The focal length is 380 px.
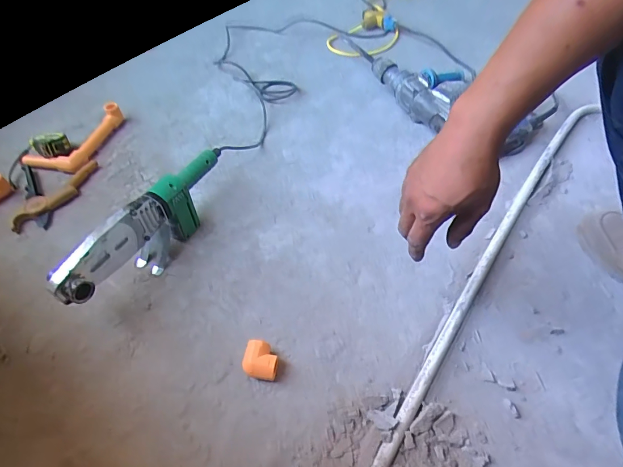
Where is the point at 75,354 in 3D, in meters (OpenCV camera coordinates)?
(-0.374, 0.192, 0.599)

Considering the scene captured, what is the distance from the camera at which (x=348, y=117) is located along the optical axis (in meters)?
1.003

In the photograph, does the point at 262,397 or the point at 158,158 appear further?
the point at 158,158

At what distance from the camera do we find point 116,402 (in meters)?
0.552

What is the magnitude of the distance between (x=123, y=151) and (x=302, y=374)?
68.6 centimetres

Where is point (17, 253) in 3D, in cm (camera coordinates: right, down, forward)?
(-55.3, 3.7, 71.3)

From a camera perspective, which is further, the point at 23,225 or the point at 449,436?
the point at 23,225

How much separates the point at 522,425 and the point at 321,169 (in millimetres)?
587

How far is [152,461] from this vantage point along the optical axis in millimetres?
502

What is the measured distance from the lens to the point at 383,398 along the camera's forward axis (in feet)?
1.723

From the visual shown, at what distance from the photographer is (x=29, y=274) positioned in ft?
2.219

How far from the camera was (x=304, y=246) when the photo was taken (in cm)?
70.3

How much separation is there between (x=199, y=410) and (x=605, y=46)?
62.3cm

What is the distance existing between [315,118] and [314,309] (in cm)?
54.8

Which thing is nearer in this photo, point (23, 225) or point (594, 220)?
point (594, 220)

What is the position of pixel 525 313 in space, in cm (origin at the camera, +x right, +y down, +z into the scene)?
(34.9, 13.0, 61.6)

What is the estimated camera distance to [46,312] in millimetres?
633

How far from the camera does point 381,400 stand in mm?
522

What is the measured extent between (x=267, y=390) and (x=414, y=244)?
0.307 metres

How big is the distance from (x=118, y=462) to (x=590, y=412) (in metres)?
0.652

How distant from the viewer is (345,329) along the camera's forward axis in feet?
1.990

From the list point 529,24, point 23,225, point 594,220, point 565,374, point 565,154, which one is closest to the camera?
point 529,24

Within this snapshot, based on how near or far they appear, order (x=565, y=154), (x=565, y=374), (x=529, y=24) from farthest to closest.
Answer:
(x=565, y=154)
(x=565, y=374)
(x=529, y=24)
